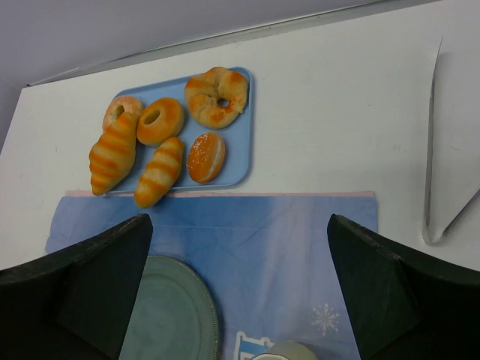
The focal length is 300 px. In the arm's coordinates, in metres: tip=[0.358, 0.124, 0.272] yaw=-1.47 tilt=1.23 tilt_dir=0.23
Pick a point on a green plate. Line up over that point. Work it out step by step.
Green plate: pixel (174, 322)
Where the gripper would land: (310, 261)
Gap right in the picture ≈ -0.194 m
Gap up in the picture ≈ -0.080 m
Picture right, in the arm's axes = (cos(yaw), sin(yaw)) = (cos(-1.47), sin(-1.47)) = (0.101, -0.995)
Picture up, in the arm's axes = (-sin(yaw), cos(yaw)) = (0.995, 0.101)
Move = gap right * picture right + gap up * picture up = -0.194 * (0.101, -0.995) + (-0.080) * (0.995, 0.101) = (-0.099, 0.185) m
New position = tip + move = (0.358, 0.124) + (-0.099, 0.185) = (0.259, 0.309) m
Length of the move = sqrt((-0.099)^2 + 0.185^2) = 0.210 m
Lined up already (within 0.02 m)? 0.210 >= 0.02, so no
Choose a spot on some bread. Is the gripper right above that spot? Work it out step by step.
Bread: pixel (220, 82)
Where the gripper would land: (310, 261)
Gap right in the picture ≈ -0.119 m
Gap up in the picture ≈ 0.286 m
Picture right, in the arm's axes = (cos(yaw), sin(yaw)) = (cos(-1.47), sin(-1.47)) = (0.101, -0.995)
Picture up, in the arm's axes = (-sin(yaw), cos(yaw)) = (0.995, 0.101)
Move = gap right * picture right + gap up * picture up = -0.119 * (0.101, -0.995) + 0.286 * (0.995, 0.101) = (0.273, 0.147) m
New position = tip + move = (0.358, 0.124) + (0.273, 0.147) = (0.631, 0.271) m
Length of the move = sqrt(0.273^2 + 0.147^2) = 0.310 m
Lined up (within 0.02 m)? 0.310 >= 0.02, so no
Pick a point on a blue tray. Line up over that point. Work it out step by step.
Blue tray: pixel (237, 134)
Where the gripper would land: (310, 261)
Gap right in the picture ≈ -0.101 m
Gap up in the picture ≈ 0.203 m
Picture right, in the arm's axes = (cos(yaw), sin(yaw)) = (cos(-1.47), sin(-1.47)) = (0.101, -0.995)
Picture up, in the arm's axes = (-sin(yaw), cos(yaw)) = (0.995, 0.101)
Move = gap right * picture right + gap up * picture up = -0.101 * (0.101, -0.995) + 0.203 * (0.995, 0.101) = (0.192, 0.121) m
New position = tip + move = (0.358, 0.124) + (0.192, 0.121) = (0.550, 0.245) m
Length of the move = sqrt(0.192^2 + 0.121^2) = 0.227 m
Lined up already (within 0.02 m)? 0.227 >= 0.02, so no
